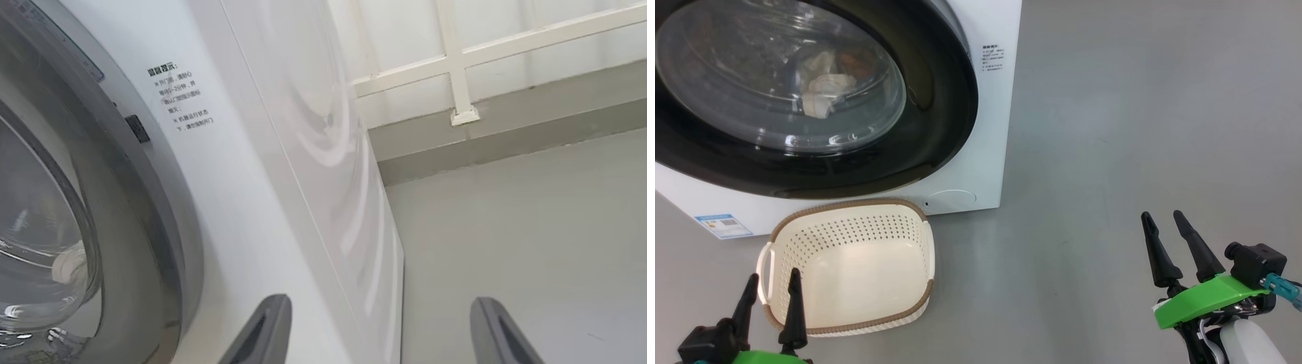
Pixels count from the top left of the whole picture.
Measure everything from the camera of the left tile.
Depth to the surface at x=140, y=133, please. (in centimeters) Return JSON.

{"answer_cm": 35.8}

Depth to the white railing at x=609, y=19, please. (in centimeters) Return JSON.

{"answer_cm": 96.2}

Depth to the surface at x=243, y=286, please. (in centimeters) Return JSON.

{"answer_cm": 40.1}

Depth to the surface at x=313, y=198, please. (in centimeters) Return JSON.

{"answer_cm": 43.0}

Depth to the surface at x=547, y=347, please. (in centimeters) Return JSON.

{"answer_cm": 55.4}

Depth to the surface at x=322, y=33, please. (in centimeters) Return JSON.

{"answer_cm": 58.0}

